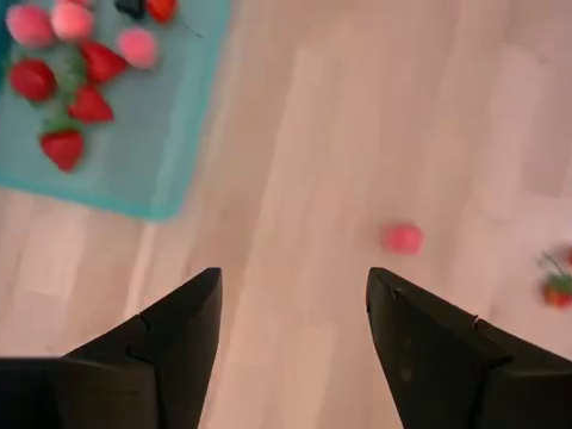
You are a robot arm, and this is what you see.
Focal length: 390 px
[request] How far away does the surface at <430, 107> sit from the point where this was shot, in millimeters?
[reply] 369 mm.
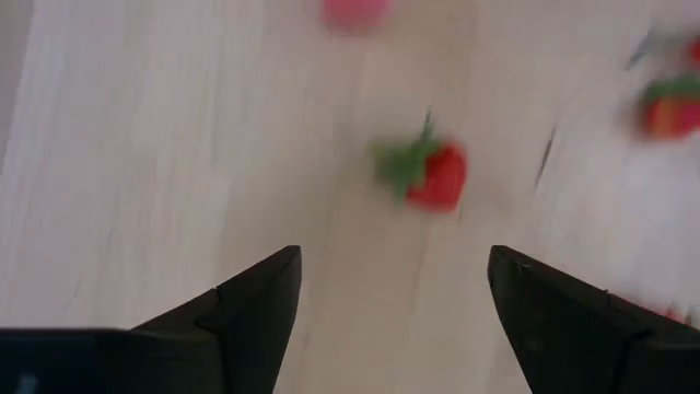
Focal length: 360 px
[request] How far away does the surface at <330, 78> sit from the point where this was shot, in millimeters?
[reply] 162 mm.
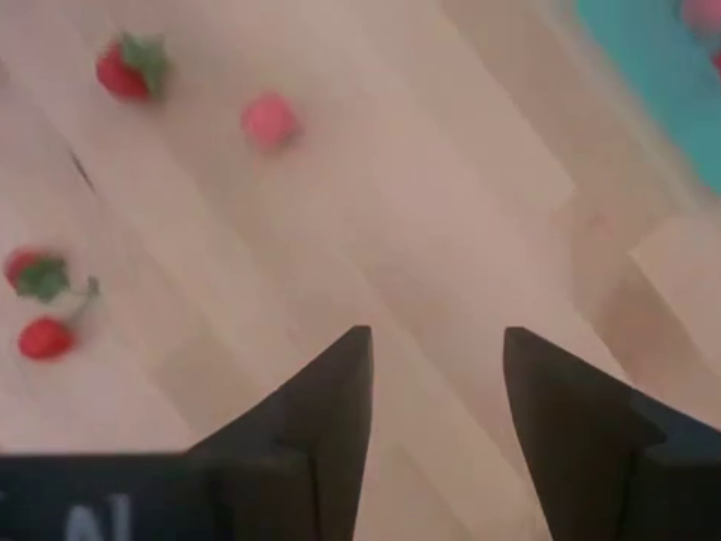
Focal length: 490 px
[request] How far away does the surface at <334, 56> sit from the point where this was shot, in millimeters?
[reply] 308 mm.
